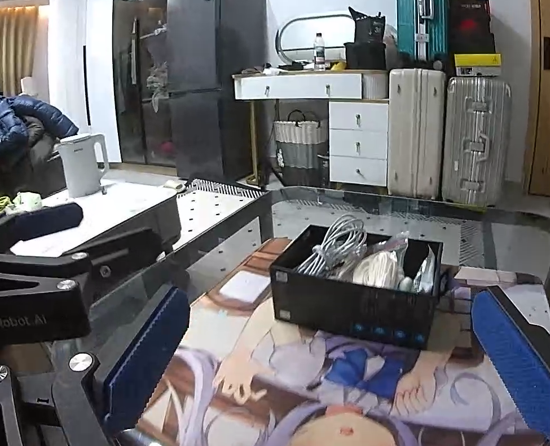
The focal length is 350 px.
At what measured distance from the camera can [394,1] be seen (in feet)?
5.771

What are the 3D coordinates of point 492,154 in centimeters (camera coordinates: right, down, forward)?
(105.1, -32.3, 142.2)

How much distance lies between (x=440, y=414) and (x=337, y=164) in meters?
1.776

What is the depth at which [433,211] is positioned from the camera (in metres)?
0.695

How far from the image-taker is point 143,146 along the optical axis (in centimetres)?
274.1

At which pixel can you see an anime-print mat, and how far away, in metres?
(316, 412), 0.264 metres

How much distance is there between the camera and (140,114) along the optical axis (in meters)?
2.625

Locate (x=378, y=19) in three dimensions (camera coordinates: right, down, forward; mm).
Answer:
(514, -1070, 1539)

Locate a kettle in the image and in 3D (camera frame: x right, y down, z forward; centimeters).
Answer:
[83, 164], at (-73.2, -20.0, 115.0)

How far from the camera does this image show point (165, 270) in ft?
1.706

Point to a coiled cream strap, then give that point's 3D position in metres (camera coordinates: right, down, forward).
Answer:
(379, 270), at (0.107, 0.051, 0.348)

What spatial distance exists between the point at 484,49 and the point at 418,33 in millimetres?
358

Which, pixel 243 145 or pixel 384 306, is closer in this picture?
pixel 384 306

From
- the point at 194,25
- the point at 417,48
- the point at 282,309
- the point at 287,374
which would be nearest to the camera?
the point at 287,374

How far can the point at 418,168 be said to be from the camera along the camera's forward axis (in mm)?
1677

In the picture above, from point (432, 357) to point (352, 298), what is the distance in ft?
0.341

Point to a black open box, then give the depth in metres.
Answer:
[353, 306], 0.332 metres

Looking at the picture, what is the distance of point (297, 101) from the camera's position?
2.263 metres

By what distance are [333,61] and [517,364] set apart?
1.965 meters

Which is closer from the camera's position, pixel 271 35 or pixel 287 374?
pixel 287 374

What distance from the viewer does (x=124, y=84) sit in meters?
2.598
